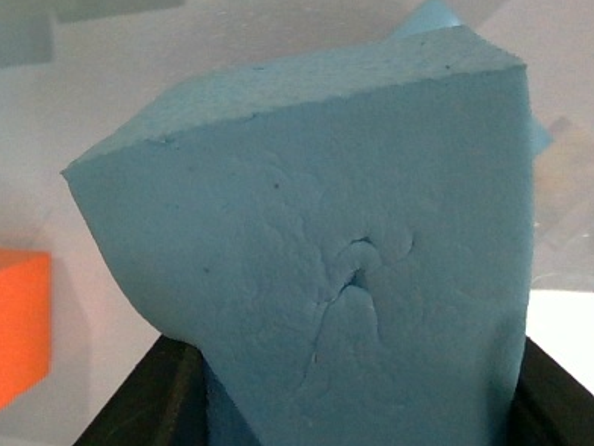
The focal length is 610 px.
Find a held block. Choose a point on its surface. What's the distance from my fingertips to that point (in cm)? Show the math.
Where the fingertips would meet: pixel (328, 315), depth ≈ 10.2 cm
Held block: pixel (322, 287), depth ≈ 8.1 cm
Forward = object depth - fingertip depth = 8.1 - 10.2 = -2.1 cm
Right of the fingertips ≈ -0.3 cm
Down from the fingertips ≈ -0.8 cm
Straight-line distance = sqrt(forward^2 + right^2 + down^2) = sqrt((-2.1)^2 + (-0.3)^2 + (-0.8)^2) = 2.3 cm
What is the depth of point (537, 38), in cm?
23.9
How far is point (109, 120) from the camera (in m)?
0.27
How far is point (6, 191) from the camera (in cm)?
28.1
